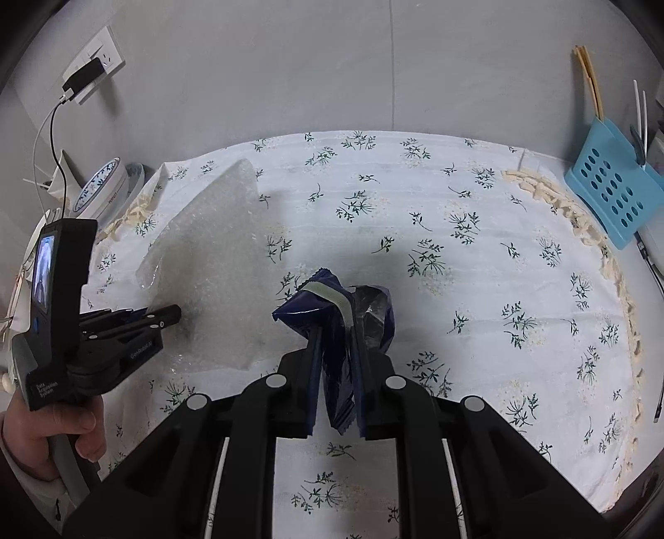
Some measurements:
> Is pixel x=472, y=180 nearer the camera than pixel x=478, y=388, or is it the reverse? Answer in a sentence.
Between pixel x=472, y=180 and pixel x=478, y=388, the lens is nearest to pixel x=478, y=388.
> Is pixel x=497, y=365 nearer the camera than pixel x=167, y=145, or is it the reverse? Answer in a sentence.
Between pixel x=497, y=365 and pixel x=167, y=145, the lens is nearest to pixel x=497, y=365.
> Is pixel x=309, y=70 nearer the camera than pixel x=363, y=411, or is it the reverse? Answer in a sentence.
Between pixel x=309, y=70 and pixel x=363, y=411, the lens is nearest to pixel x=363, y=411.
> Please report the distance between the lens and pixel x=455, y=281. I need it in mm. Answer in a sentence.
The depth at pixel x=455, y=281 is 220 mm.
